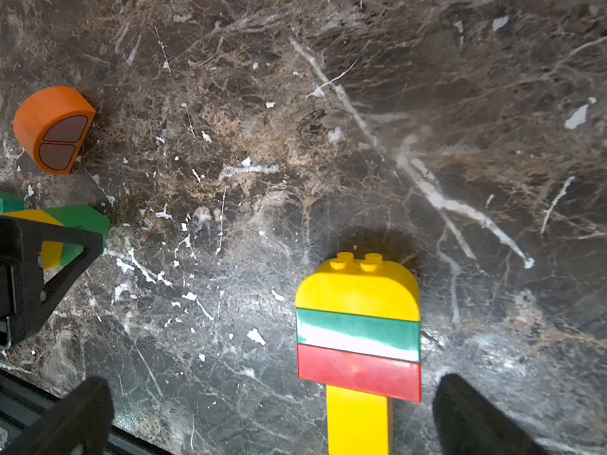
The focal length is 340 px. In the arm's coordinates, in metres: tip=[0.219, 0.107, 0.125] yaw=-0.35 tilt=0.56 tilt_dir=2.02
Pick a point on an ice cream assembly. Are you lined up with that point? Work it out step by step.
Ice cream assembly: pixel (359, 345)
Spot straight below the gripper: (345, 294)
Error right in the image: about 0.008 m
Error up in the image: about -0.024 m
Image right, in the arm's axes = (cos(yaw), sin(yaw)) = (cos(-0.35), sin(-0.35)) = (0.939, -0.343)
Image up, in the arm's axes = (-sin(yaw), cos(yaw)) = (0.343, 0.939)
Move = error right * image right + error up * image up = 0.008 * (0.939, -0.343) + (-0.024) * (0.343, 0.939) = (-0.001, -0.025) m
New position = tip + move = (0.219, 0.107) + (-0.001, -0.025) = (0.218, 0.082) m
Distance to move = sqrt((-0.001)^2 + (-0.025)^2) = 0.025 m
Lined up (within 0.02 m)? 0.025 >= 0.02, so no
